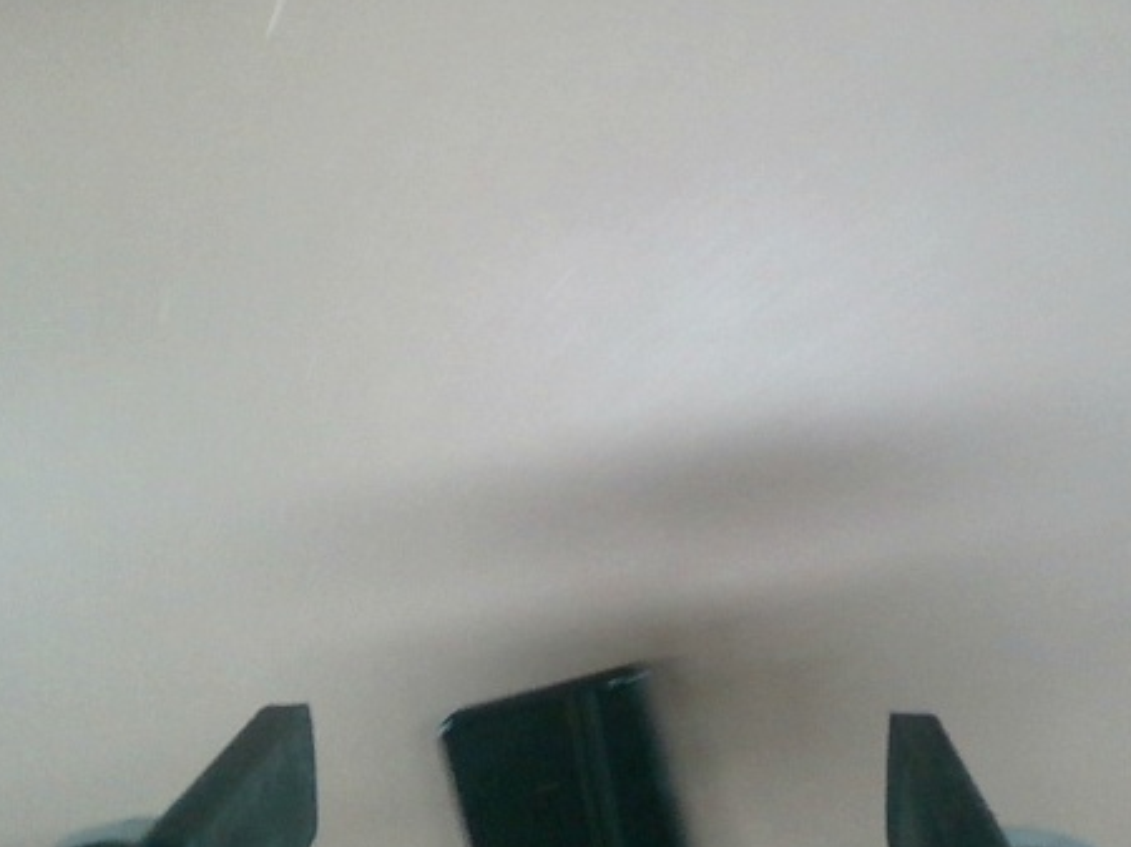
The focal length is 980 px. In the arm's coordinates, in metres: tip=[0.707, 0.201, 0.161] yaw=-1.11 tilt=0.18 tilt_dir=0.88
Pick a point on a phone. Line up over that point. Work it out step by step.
Phone: pixel (579, 843)
Spot straight below the gripper: (674, 581)
Error right in the image ≈ -0.032 m
Error up in the image ≈ -0.086 m
Image right, in the arm's axes = (cos(yaw), sin(yaw)) = (cos(-1.11), sin(-1.11)) = (0.445, -0.896)
Image up, in the arm's axes = (-sin(yaw), cos(yaw)) = (0.896, 0.445)
Move = error right * image right + error up * image up = -0.032 * (0.445, -0.896) + (-0.086) * (0.896, 0.445) = (-0.091, -0.010) m
New position = tip + move = (0.707, 0.201) + (-0.091, -0.010) = (0.616, 0.191) m
Distance to move = sqrt((-0.091)^2 + (-0.010)^2) = 0.092 m
Lined up already (within 0.02 m)? 0.092 >= 0.02, so no
